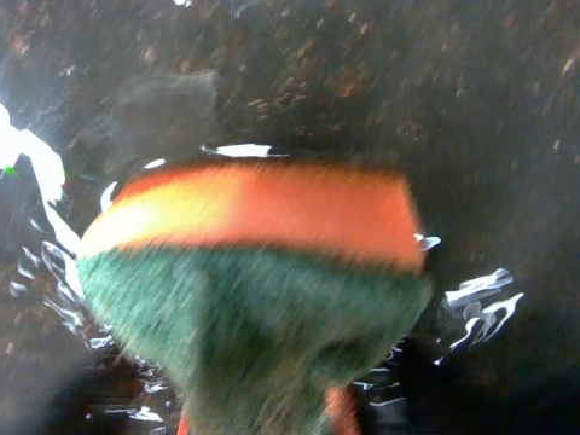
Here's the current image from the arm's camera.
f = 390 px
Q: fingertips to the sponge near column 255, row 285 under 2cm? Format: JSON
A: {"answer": false}
